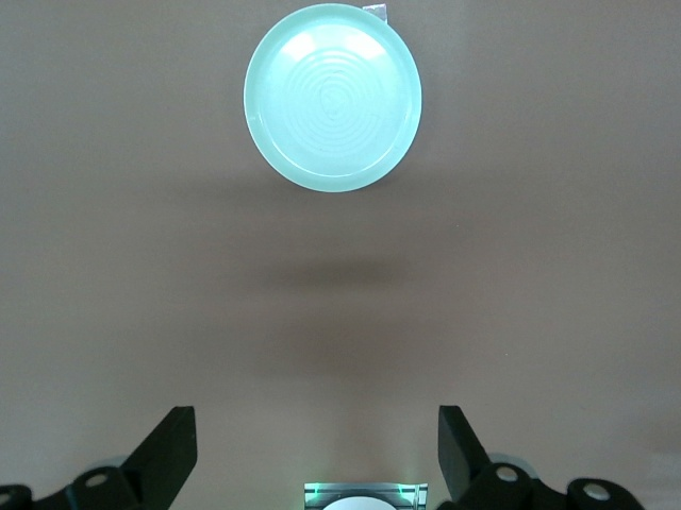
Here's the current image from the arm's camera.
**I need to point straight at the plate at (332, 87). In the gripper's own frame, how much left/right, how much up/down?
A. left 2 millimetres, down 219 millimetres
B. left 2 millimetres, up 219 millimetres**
B.

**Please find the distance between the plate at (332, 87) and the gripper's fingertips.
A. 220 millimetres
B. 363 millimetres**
B.

